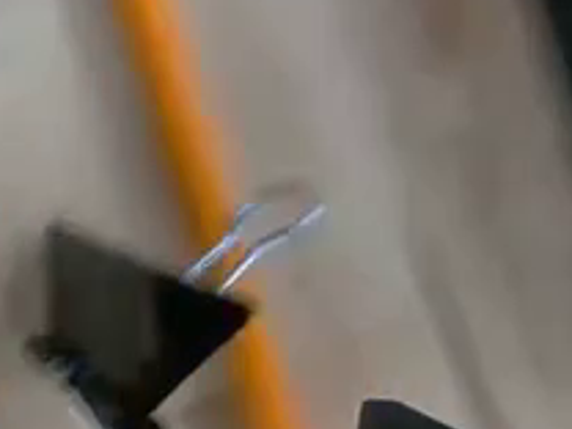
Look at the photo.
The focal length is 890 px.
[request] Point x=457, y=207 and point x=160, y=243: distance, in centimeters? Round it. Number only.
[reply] 5
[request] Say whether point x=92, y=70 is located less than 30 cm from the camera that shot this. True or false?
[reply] True.
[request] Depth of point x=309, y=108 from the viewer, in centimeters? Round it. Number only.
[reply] 14
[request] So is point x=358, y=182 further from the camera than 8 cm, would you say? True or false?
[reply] True.
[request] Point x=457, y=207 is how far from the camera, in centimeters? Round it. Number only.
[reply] 15
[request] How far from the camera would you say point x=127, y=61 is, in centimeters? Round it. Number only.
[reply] 13
